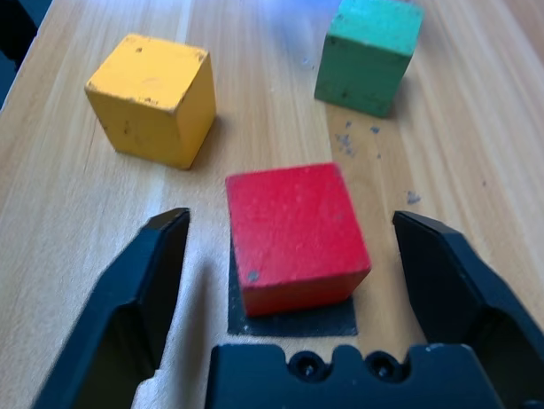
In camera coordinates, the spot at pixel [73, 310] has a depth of 5.2 inches.
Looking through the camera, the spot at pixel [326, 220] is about 4.7 inches away.
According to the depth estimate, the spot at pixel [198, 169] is 6.7 inches from the camera.
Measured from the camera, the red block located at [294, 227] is 4.6 inches away.
